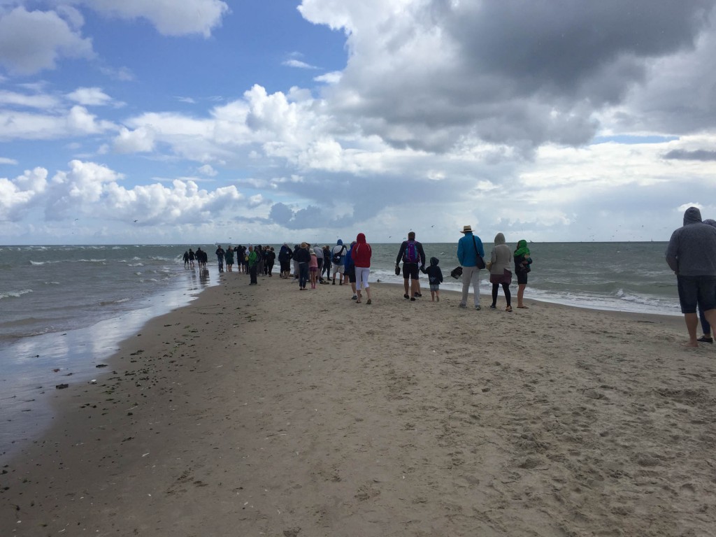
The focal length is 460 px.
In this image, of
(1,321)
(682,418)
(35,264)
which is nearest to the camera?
(682,418)

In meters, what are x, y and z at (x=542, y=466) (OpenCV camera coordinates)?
(1.44, 1.54, 3.62)

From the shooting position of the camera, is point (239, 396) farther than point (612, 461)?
Yes

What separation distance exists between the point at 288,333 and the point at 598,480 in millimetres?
6945

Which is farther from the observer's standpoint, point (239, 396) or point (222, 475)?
point (239, 396)

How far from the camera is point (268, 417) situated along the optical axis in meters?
5.04

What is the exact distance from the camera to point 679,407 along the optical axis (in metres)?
4.57

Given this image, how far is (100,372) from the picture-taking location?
7570 millimetres

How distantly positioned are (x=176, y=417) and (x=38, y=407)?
211 centimetres

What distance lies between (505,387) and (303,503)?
2.97m

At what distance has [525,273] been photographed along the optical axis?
11.8 metres

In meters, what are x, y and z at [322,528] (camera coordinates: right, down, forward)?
(-0.24, 1.73, 3.08)

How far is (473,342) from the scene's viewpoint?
7.78 metres

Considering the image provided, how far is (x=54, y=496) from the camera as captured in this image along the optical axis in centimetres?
376

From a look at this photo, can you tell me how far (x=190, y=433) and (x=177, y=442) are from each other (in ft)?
0.62

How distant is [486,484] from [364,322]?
264 inches

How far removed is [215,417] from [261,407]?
504 millimetres

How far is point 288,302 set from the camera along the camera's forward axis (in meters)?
14.5

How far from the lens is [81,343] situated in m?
10.0

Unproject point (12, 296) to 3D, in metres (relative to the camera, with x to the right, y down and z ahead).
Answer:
(-14.90, 1.22, 19.97)

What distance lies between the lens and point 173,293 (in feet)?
67.9

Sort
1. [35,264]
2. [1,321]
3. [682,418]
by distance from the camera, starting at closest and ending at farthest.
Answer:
1. [682,418]
2. [1,321]
3. [35,264]

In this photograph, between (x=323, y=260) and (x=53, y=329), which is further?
(x=323, y=260)
